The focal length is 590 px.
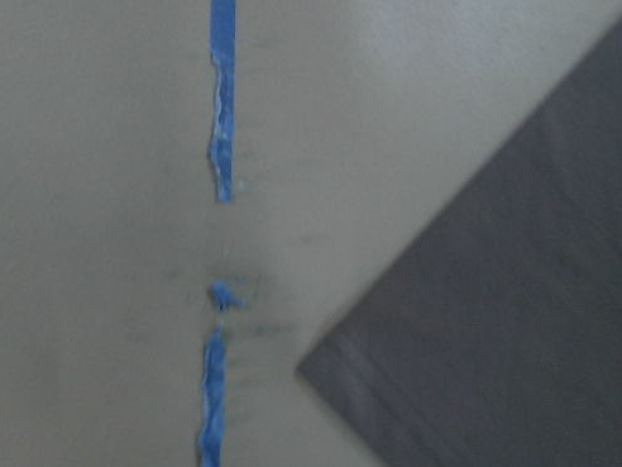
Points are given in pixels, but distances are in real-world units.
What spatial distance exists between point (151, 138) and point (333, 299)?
0.303 ft

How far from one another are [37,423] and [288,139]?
0.14 m

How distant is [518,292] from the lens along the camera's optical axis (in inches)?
9.36

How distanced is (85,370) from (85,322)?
17 millimetres

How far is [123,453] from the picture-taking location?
0.21 m

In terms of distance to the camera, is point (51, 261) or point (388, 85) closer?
point (51, 261)

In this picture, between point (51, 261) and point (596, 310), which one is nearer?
point (51, 261)

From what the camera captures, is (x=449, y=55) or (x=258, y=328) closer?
(x=258, y=328)

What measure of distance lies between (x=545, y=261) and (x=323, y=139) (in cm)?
10.3

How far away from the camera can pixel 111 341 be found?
211mm

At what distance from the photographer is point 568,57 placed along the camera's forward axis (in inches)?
10.03

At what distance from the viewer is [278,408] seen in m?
0.22

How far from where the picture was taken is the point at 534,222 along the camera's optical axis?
0.796 feet

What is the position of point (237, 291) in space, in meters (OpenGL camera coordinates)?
(-0.028, -0.022, -0.220)

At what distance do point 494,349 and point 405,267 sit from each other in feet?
0.16

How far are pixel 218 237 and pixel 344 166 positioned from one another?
5.7 centimetres

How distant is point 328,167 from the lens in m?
0.23

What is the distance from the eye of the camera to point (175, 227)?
0.22 metres

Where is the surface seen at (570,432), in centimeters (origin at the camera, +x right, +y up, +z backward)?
(10.2, -7.8, -23.3)

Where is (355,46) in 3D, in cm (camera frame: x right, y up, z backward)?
(1.8, 7.6, -24.0)

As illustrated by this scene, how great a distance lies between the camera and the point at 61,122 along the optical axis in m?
0.22
